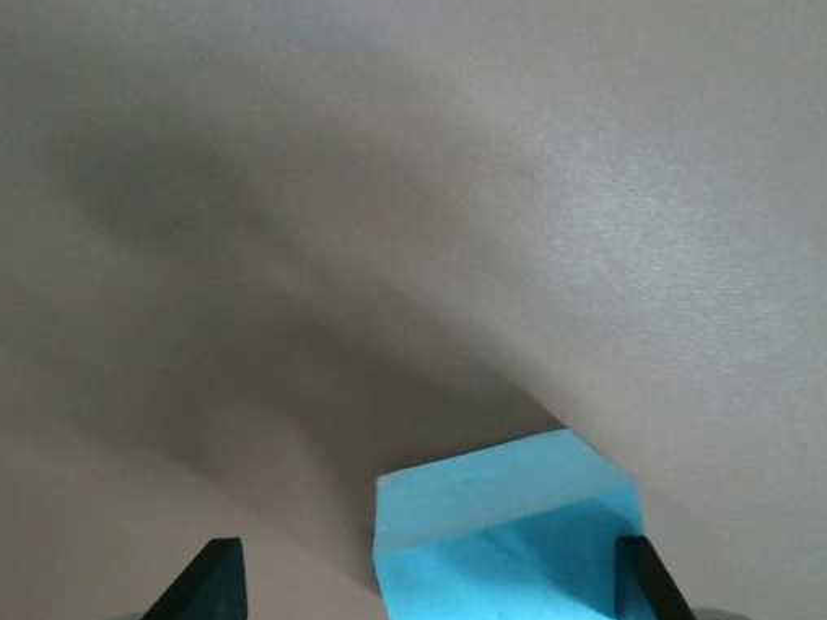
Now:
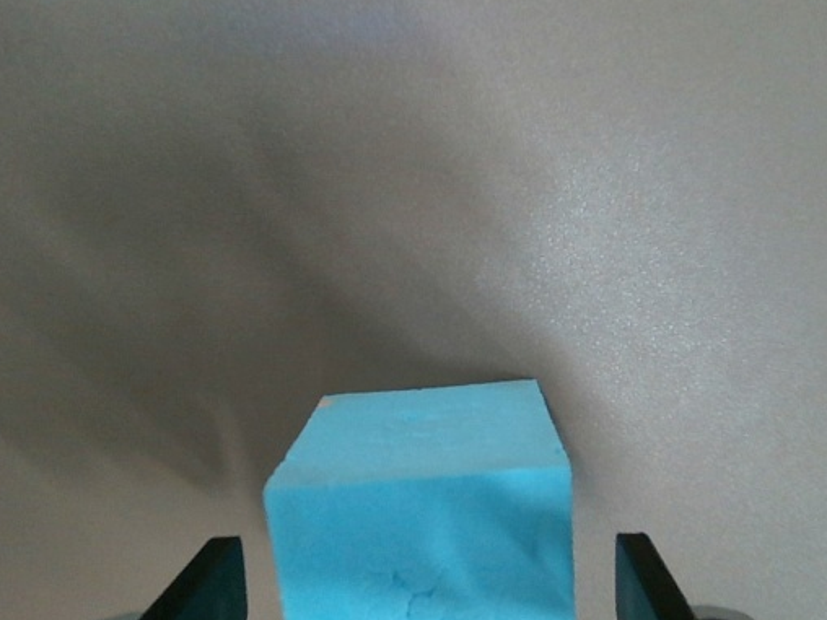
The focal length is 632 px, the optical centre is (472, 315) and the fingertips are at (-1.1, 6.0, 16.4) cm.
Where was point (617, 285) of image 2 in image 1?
[630, 310]
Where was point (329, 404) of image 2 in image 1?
[388, 481]
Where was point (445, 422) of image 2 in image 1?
[504, 475]
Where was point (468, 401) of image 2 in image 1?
[515, 455]
